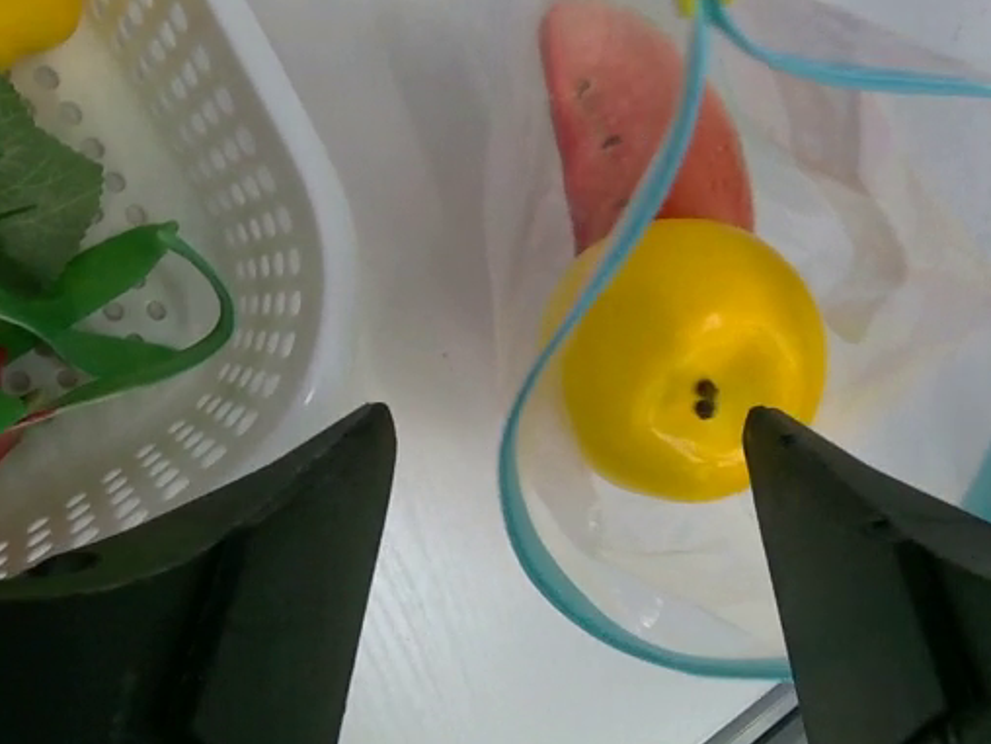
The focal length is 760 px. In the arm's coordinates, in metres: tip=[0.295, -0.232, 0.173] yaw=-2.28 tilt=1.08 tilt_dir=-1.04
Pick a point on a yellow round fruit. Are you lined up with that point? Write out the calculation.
Yellow round fruit: at (705, 332)
Spot straight below the gripper: (359, 424)
Offset right in the picture ≈ 0.043 m
Offset up in the picture ≈ 0.024 m
Picture right, in the arm's axes = (cos(yaw), sin(yaw)) = (cos(-2.28), sin(-2.28)) = (-0.651, -0.759)
Picture up, in the arm's axes = (-sin(yaw), cos(yaw)) = (0.759, -0.651)
Move = offset right * picture right + offset up * picture up = 0.043 * (-0.651, -0.759) + 0.024 * (0.759, -0.651) = (-0.010, -0.048) m
Goal = tip + move = (0.295, -0.232) + (-0.010, -0.048) = (0.285, -0.280) m
Length of the move = sqrt((-0.010)^2 + (-0.048)^2) = 0.049 m
Lined up (within 0.02 m)? 0.049 >= 0.02, so no
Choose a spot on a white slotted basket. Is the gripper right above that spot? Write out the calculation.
White slotted basket: at (166, 88)
Spot straight below the gripper: (359, 424)
Offset right in the picture ≈ -0.072 m
Offset up in the picture ≈ 0.099 m
Picture right, in the arm's axes = (cos(yaw), sin(yaw)) = (cos(-2.28), sin(-2.28)) = (-0.651, -0.759)
Picture up, in the arm's axes = (-sin(yaw), cos(yaw)) = (0.759, -0.651)
Move = offset right * picture right + offset up * picture up = -0.072 * (-0.651, -0.759) + 0.099 * (0.759, -0.651) = (0.122, -0.010) m
Goal = tip + move = (0.295, -0.232) + (0.122, -0.010) = (0.417, -0.242) m
Length of the move = sqrt(0.122^2 + (-0.010)^2) = 0.122 m
Lined up (within 0.02 m)? 0.122 >= 0.02, so no
